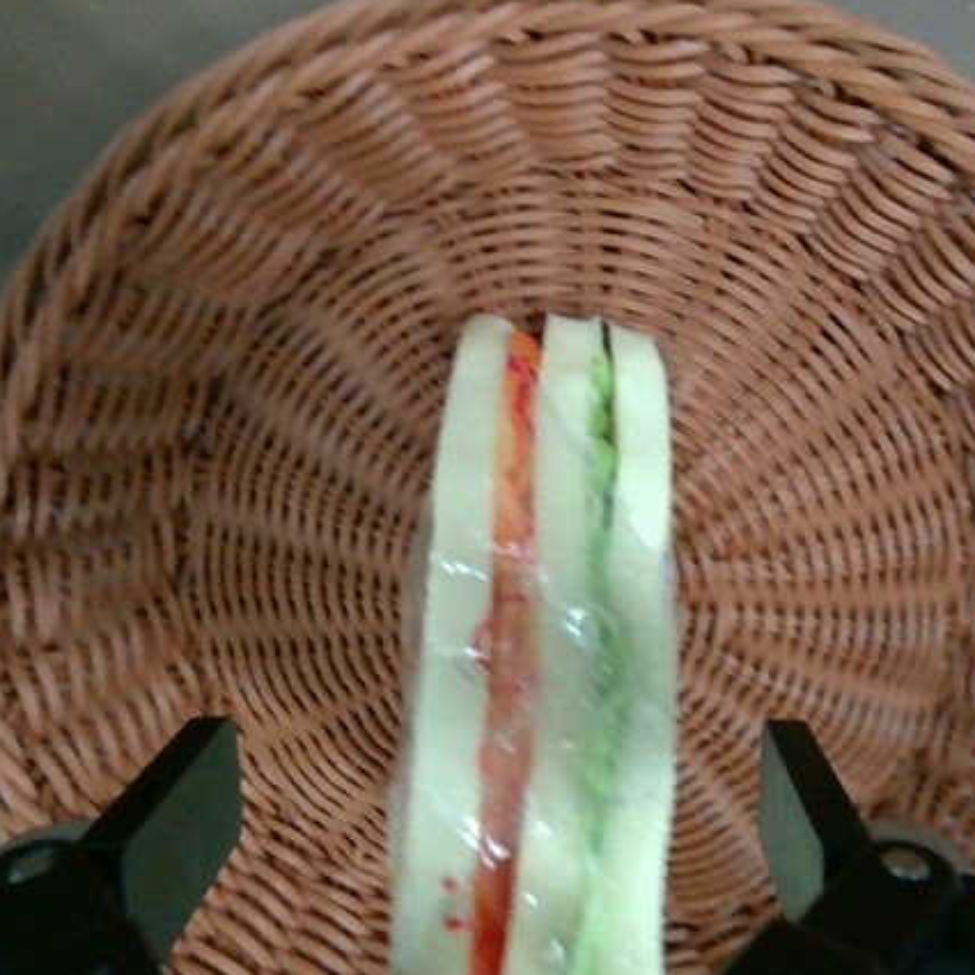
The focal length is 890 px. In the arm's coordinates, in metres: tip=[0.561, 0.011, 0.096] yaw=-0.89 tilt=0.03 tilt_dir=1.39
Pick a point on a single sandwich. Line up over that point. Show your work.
Single sandwich: at (547, 645)
Going straight down, the gripper lands at: (506, 732)
Offset right in the picture ≈ 0.007 m
Offset up in the picture ≈ 0.014 m
Picture right, in the arm's axes = (cos(yaw), sin(yaw)) = (cos(-0.89), sin(-0.89)) = (0.629, -0.777)
Picture up, in the arm's axes = (-sin(yaw), cos(yaw)) = (0.777, 0.629)
Move = offset right × picture right + offset up × picture up = 0.007 × (0.629, -0.777) + 0.014 × (0.777, 0.629) = (0.015, 0.003) m
Goal = tip + move = (0.561, 0.011) + (0.015, 0.003) = (0.576, 0.014) m
Length of the move = √(0.015² + 0.003²) = 0.015 m
Lined up to begin with (within 0.02 m)? 0.015 < 0.02, so yes
